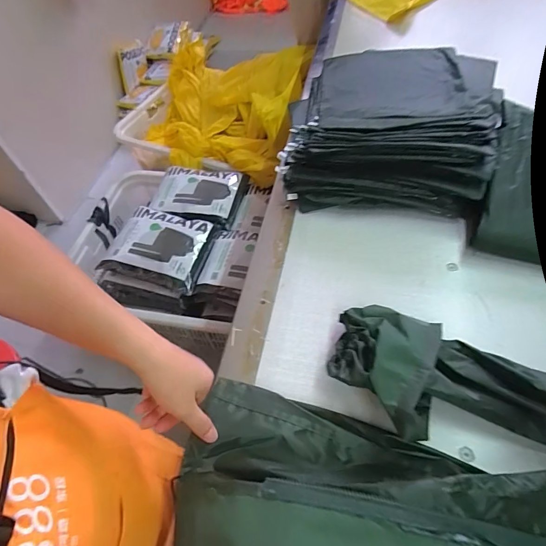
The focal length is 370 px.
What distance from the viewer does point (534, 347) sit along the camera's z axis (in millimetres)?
436

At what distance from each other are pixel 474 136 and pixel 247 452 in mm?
521

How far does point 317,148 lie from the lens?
581 mm

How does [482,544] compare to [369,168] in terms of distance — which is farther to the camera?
[369,168]

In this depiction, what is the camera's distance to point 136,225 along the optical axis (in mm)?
1087

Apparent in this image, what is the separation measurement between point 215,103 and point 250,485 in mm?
1500

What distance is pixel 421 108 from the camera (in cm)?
66.5

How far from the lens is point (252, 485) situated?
0.35 metres

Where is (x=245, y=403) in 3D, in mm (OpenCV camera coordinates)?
(-30, 145, 407)

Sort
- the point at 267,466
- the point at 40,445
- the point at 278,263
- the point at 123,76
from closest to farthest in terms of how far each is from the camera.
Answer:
1. the point at 40,445
2. the point at 267,466
3. the point at 278,263
4. the point at 123,76

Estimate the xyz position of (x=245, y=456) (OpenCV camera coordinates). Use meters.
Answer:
(-0.029, 0.196, 0.391)

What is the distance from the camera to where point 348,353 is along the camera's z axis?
1.350 feet

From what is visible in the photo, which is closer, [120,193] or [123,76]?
[120,193]

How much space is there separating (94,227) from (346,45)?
3.071ft

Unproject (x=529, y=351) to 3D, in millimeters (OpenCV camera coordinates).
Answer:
(307, 93, 437)

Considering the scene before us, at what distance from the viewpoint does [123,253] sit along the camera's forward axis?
104.3 cm

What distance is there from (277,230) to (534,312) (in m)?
0.36

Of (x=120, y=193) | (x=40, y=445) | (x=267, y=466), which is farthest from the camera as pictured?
(x=120, y=193)

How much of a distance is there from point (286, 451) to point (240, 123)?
1359 mm

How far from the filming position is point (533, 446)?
14.94 inches

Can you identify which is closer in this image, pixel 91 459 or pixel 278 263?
pixel 91 459

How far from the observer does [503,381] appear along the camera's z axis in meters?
0.38

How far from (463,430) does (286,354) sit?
21.0 centimetres
